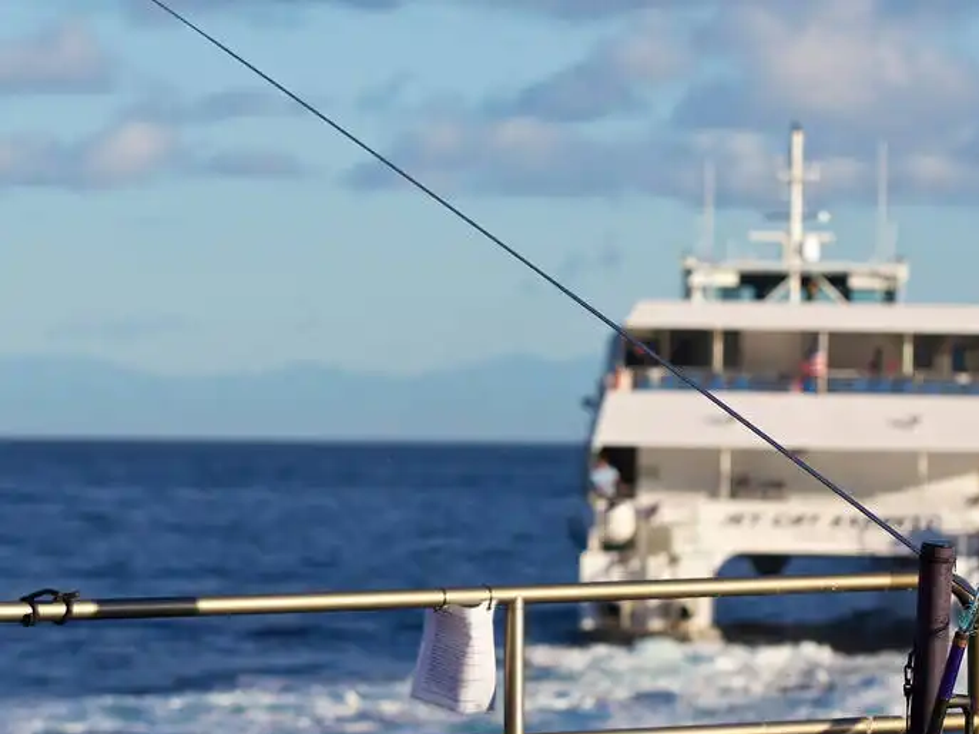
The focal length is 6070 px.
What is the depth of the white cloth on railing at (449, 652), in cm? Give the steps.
Opposite edges: (457, 604), (457, 714)
Actual span: about 25.7 cm
Span in pixels = 714 - 604 = 110 px
Depth = focal length * actual span / span in pixels = 6070 * 25.7 / 110 = 1418.2 cm
